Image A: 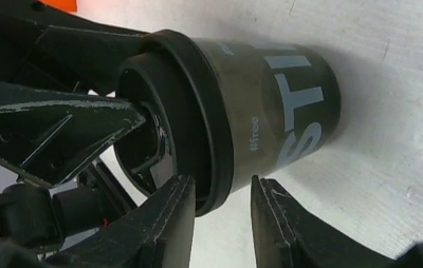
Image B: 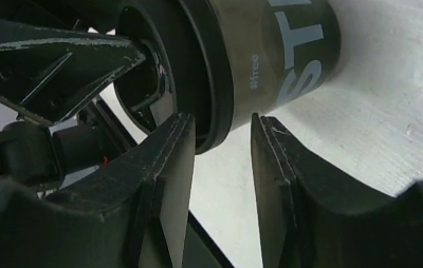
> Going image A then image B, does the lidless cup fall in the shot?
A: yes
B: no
B
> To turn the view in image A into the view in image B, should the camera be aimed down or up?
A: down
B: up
A
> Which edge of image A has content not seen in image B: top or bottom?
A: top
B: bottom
A
